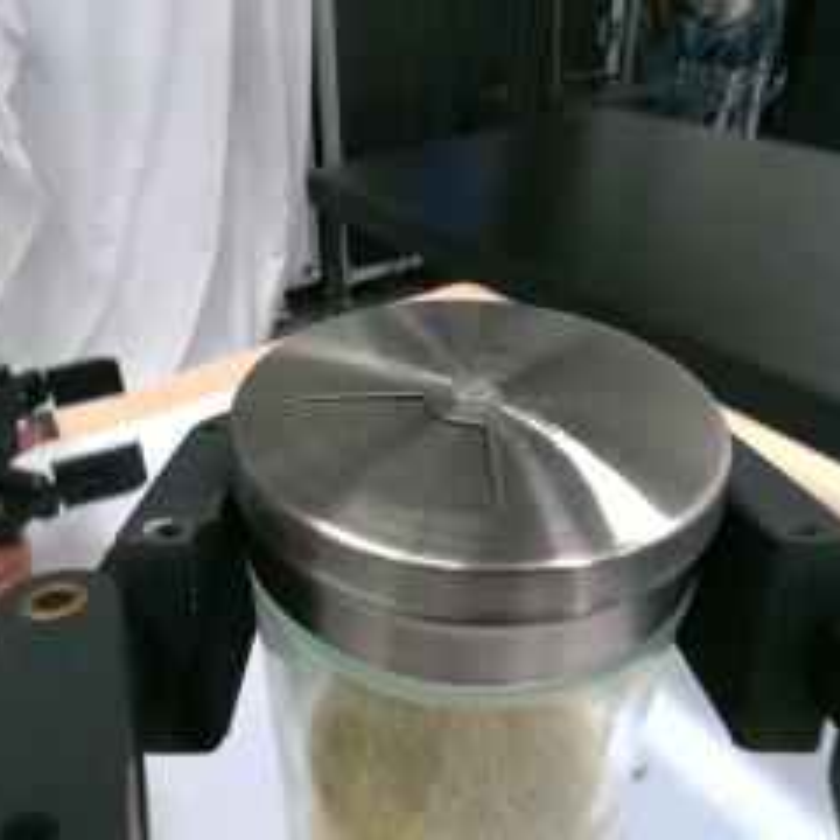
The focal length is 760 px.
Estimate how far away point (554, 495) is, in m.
0.07
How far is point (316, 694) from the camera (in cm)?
7.9
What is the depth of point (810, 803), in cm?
31.0
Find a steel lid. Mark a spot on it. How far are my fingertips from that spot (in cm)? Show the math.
Where the fingertips would meet: pixel (441, 462), depth ≈ 11.2 cm
Steel lid: pixel (488, 446), depth ≈ 7.7 cm
Ahead = object depth - fingertip depth = 7.7 - 11.2 = -3.5 cm
Right of the fingertips ≈ 0.2 cm
Down from the fingertips ≈ -0.4 cm
Total distance = √(ahead² + right² + down²) = √((-3.5)² + 0.2² + (-0.4)²) = 3.5 cm
